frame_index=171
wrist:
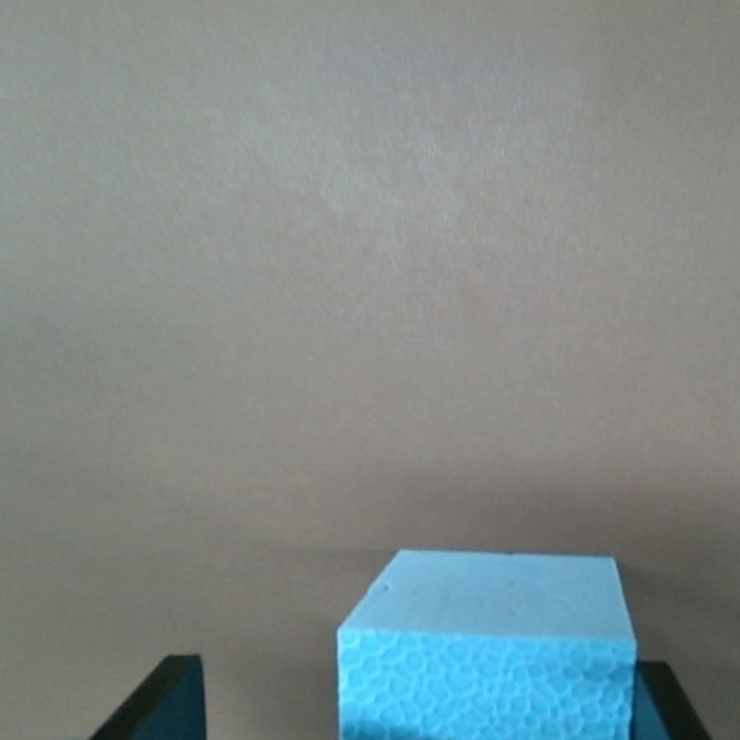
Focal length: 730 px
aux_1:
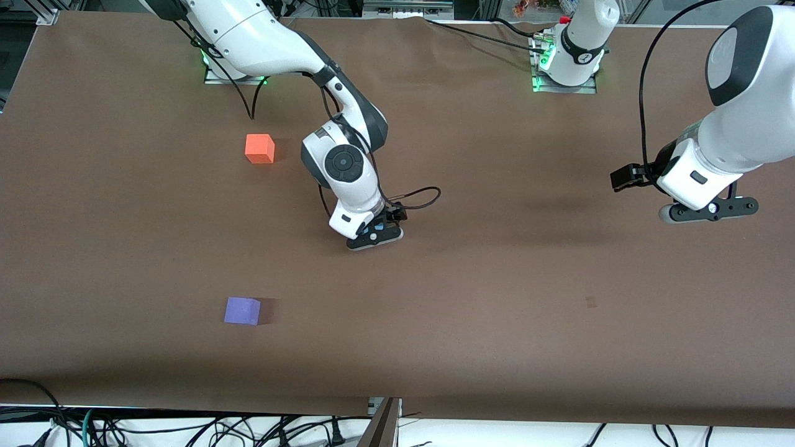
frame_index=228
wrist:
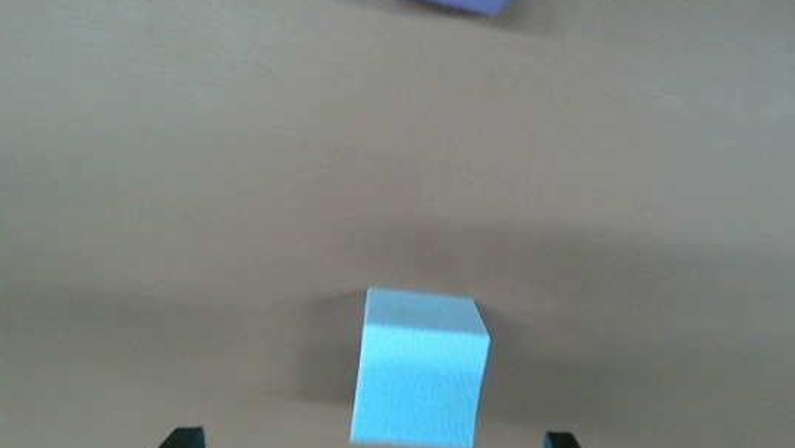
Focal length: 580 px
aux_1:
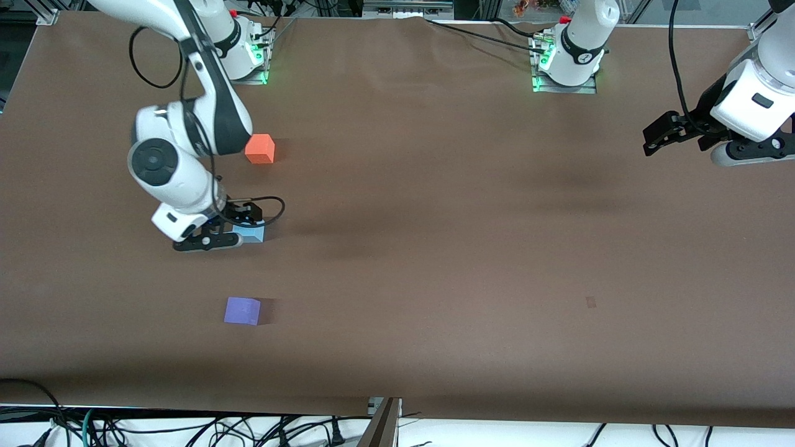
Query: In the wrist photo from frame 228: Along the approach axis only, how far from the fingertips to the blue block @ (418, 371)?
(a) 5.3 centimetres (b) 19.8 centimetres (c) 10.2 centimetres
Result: c
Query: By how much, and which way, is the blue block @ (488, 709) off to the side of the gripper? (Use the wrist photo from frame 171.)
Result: right by 1.4 centimetres
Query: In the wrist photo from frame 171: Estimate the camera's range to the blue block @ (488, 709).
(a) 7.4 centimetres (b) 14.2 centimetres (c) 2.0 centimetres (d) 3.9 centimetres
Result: b
